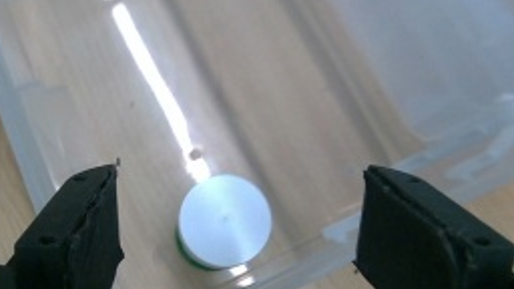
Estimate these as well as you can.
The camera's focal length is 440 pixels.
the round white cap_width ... 1.6 in.
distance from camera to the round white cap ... 7.6 in.
